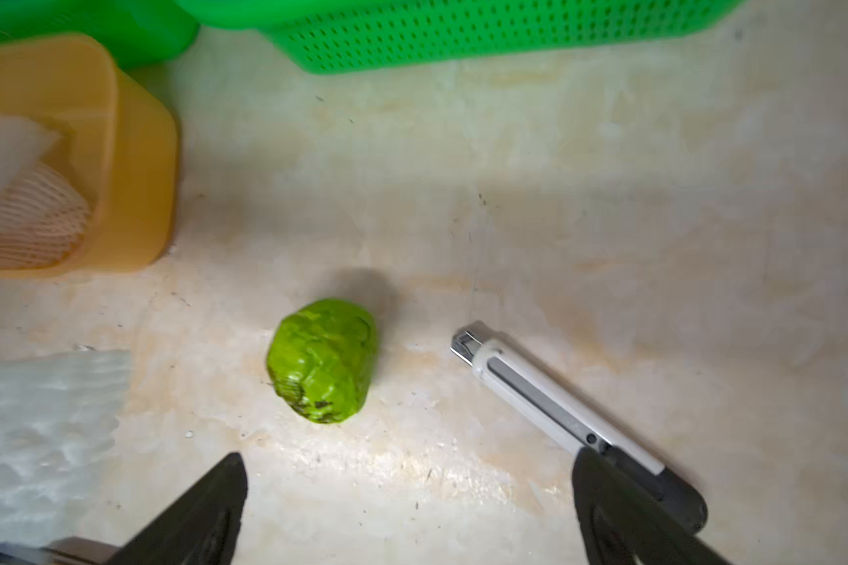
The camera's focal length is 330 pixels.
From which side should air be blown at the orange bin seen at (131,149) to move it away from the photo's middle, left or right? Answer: right
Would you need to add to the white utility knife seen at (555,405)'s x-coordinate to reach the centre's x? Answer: no
